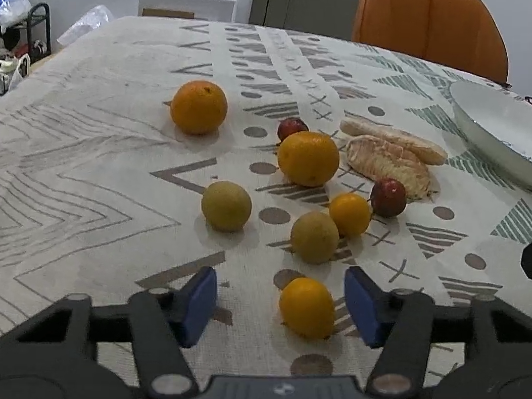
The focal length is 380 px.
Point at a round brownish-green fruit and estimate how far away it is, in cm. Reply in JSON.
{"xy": [315, 236], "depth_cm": 19.8}
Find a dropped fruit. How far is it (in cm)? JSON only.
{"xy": [225, 202], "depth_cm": 20.9}
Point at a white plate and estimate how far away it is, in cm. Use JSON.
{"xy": [500, 125], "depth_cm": 40.5}
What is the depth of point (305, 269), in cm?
20.3
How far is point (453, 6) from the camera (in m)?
0.819
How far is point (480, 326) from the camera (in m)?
0.075
